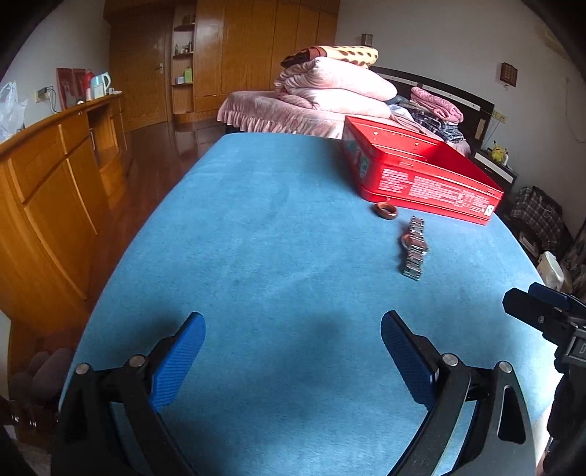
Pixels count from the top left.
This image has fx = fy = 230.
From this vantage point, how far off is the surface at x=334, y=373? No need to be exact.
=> 12 cm
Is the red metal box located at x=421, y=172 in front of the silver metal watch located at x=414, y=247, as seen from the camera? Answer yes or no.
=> no
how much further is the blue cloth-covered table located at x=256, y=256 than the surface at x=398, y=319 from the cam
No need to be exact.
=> 9 cm
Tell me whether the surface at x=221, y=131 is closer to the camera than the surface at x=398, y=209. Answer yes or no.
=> no
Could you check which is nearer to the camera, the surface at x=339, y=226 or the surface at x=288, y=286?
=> the surface at x=288, y=286
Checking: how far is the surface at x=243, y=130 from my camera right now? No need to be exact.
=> 161 cm
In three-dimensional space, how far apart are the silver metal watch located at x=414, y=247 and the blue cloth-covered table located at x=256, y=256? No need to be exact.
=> 15 cm
